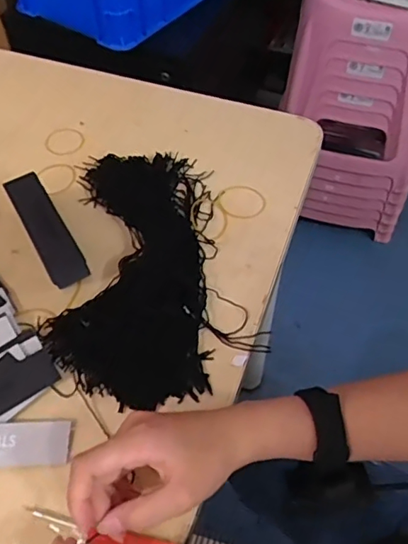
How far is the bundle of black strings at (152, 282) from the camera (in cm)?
50.6
